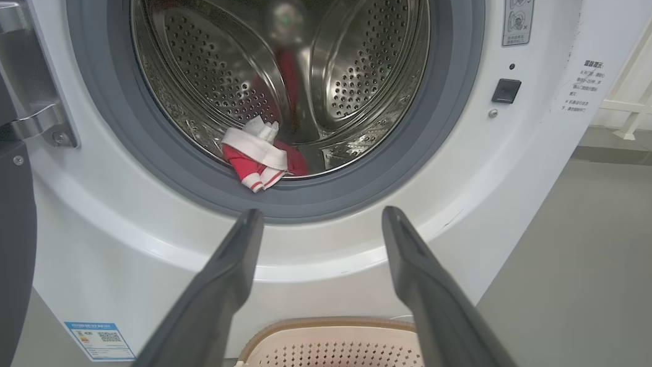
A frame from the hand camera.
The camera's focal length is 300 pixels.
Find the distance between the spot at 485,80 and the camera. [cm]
26.8 cm
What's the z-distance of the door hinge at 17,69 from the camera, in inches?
7.8 in
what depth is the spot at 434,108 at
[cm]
28.1 cm
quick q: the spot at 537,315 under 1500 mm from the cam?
yes
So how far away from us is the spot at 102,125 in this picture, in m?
0.250 m
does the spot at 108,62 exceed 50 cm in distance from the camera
no
